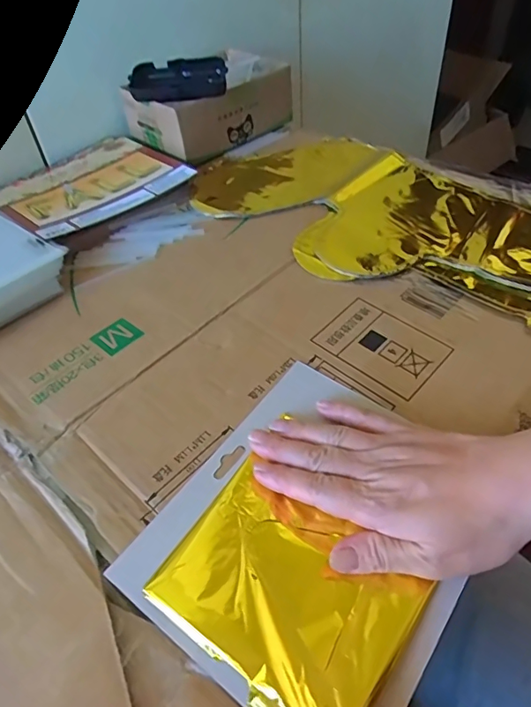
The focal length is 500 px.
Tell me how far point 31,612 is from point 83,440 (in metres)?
0.109

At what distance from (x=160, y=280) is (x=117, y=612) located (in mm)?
276

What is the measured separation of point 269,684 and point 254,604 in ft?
0.118

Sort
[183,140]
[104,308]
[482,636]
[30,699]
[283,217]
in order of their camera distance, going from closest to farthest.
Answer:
[30,699], [482,636], [104,308], [283,217], [183,140]

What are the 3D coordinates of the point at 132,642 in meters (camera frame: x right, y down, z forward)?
(-0.070, 0.152, 0.260)

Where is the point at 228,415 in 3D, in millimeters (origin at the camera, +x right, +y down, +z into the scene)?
(-27, 44, 350)

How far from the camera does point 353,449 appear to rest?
302 mm

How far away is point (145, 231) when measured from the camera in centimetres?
51.7

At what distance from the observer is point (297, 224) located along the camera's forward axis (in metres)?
0.504

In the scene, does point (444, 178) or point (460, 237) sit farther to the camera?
point (444, 178)

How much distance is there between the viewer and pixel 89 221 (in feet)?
1.668

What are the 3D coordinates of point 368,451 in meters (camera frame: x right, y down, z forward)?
(0.061, 0.059, 0.296)

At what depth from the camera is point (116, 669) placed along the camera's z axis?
0.250 m

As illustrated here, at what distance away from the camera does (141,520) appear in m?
0.303

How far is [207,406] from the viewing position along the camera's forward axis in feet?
1.168

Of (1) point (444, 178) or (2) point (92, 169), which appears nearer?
(1) point (444, 178)

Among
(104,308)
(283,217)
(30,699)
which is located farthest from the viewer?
(283,217)

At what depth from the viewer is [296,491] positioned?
29.2 centimetres

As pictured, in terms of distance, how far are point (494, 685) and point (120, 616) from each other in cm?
26.5

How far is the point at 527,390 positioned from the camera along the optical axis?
35.5 cm

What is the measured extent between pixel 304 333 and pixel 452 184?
271mm

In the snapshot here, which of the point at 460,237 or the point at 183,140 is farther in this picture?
the point at 183,140

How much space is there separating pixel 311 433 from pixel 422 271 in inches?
8.11
